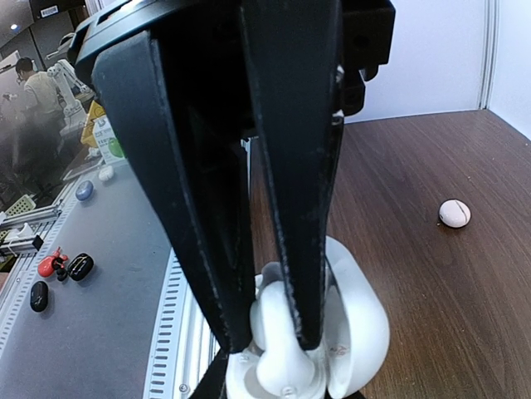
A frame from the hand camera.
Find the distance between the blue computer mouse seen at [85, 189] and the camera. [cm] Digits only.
60.2

